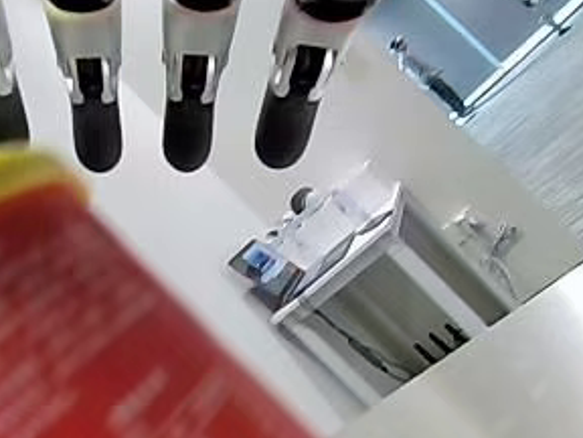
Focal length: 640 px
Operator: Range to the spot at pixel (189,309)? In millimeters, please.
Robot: Its depth is about 94 mm.
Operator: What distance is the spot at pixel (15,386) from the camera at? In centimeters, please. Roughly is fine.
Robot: Somewhere near 7 cm.
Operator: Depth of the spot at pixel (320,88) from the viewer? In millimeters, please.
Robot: 166 mm from the camera.
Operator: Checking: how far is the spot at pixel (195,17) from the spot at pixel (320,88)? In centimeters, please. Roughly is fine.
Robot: Estimated: 4 cm.
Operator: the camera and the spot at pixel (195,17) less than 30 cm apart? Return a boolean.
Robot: True
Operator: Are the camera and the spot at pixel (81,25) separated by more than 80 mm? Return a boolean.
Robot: True
